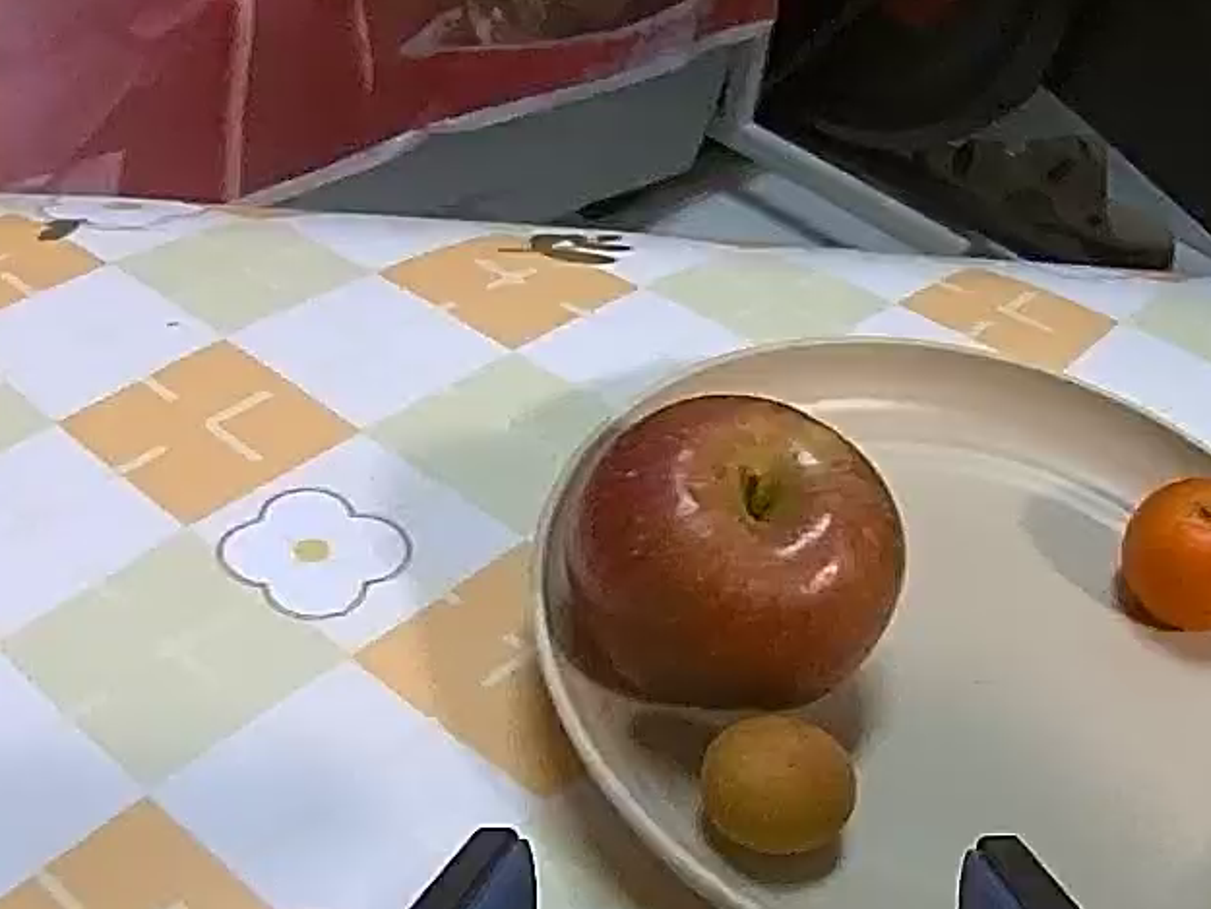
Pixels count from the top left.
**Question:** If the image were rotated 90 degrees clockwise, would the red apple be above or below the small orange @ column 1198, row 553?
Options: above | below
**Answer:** above

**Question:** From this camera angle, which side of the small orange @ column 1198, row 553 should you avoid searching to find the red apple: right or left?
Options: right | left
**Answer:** right

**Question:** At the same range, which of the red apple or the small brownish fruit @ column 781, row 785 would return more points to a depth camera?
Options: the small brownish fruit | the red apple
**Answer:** the red apple

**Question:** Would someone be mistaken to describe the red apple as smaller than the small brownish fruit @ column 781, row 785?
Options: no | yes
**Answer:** yes

